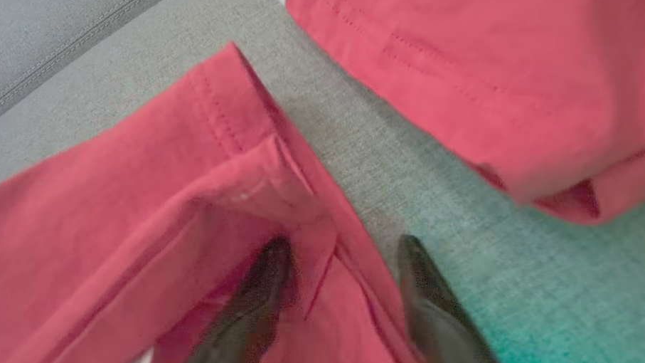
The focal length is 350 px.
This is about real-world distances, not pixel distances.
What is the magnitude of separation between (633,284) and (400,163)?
0.06 meters

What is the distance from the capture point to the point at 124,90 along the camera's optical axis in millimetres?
184

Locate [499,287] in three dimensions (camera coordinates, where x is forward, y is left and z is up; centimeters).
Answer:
(8.1, -4.3, -2.6)

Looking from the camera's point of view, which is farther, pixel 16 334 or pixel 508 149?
pixel 16 334

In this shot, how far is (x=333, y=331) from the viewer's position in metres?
0.09

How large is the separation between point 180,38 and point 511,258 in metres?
0.19

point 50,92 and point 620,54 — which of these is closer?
point 620,54

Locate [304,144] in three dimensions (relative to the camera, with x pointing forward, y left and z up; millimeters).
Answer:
(113, 6, 12)

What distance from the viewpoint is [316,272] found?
9.6 cm

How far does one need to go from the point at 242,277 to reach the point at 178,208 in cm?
2.6

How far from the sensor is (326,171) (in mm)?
113

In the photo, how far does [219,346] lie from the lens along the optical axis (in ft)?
0.23

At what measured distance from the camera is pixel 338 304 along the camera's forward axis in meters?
0.09

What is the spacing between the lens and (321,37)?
0.13m

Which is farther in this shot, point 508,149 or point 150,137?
point 150,137

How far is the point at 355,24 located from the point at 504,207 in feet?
0.26

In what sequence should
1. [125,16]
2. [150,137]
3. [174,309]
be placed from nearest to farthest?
[174,309]
[150,137]
[125,16]

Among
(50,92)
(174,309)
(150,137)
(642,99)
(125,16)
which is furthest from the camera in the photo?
(125,16)

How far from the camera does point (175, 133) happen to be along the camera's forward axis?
113 mm

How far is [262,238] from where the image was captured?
9.8 cm

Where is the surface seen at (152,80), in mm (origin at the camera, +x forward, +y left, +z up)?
(179, 83, 49)
